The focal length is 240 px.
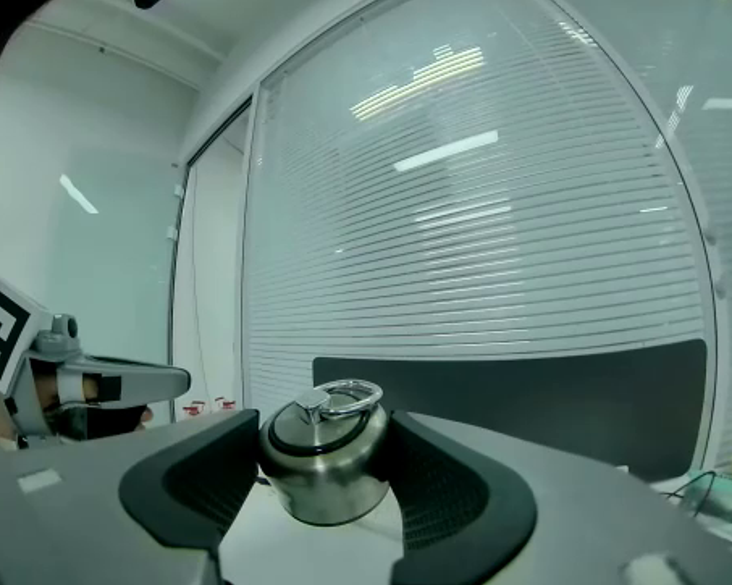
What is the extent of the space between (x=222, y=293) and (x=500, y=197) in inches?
72.97

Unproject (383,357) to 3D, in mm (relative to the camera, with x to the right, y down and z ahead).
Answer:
(40, 140, 515)

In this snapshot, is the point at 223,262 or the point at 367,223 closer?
the point at 367,223

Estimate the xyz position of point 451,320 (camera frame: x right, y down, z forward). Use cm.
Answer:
(16.3, 5.3, 45.8)

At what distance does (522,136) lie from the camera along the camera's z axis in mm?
414

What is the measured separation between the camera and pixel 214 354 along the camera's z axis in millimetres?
1610

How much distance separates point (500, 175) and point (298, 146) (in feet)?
2.13

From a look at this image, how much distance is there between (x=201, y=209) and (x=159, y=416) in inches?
58.43

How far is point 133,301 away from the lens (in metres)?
1.07

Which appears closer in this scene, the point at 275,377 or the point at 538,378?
the point at 538,378

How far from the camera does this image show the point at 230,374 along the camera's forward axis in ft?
5.61

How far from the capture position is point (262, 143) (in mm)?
878

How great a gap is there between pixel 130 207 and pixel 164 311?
719mm

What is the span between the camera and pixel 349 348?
0.56 m

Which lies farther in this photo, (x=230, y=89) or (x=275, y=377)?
(x=230, y=89)

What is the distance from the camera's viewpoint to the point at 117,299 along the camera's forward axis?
3.231ft

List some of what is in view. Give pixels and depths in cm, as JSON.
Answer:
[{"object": "steel lid", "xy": [307, 430], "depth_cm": 7.9}]

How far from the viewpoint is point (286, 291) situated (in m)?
0.69
